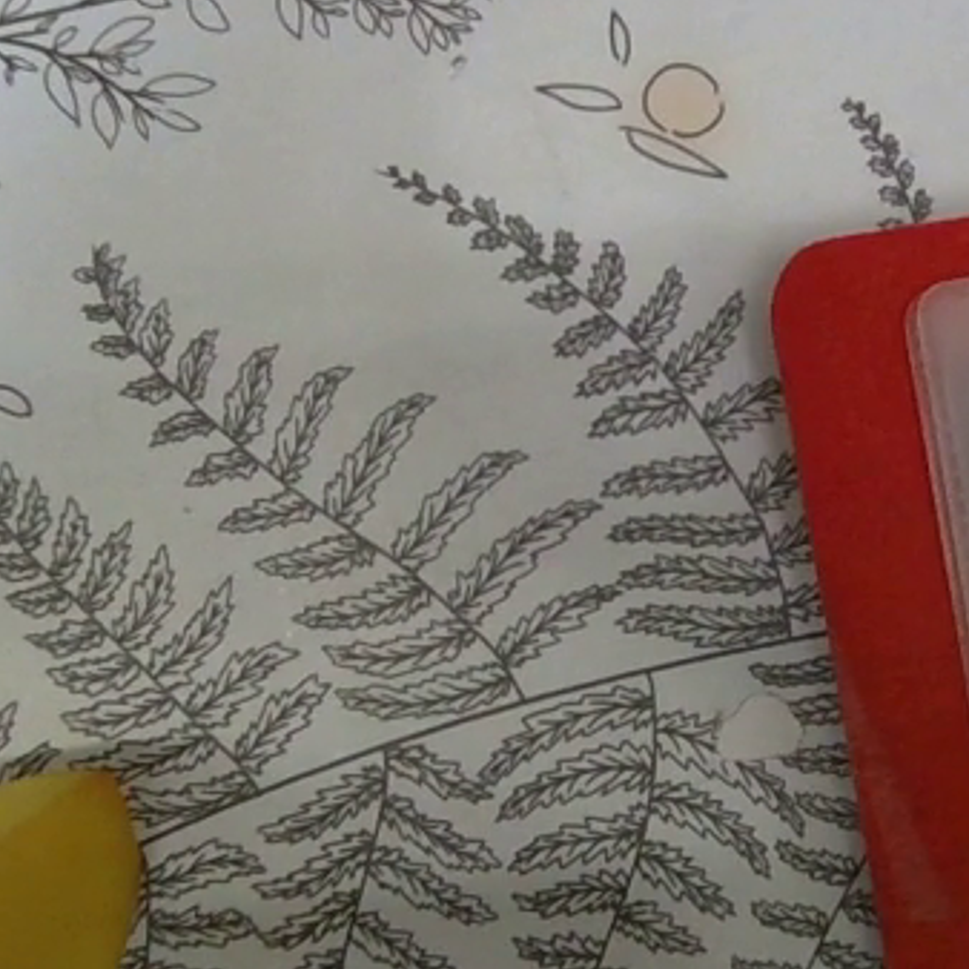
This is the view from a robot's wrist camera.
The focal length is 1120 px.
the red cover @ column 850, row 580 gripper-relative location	right by 1.6 cm; up by 1.6 cm; forward by 1.2 cm
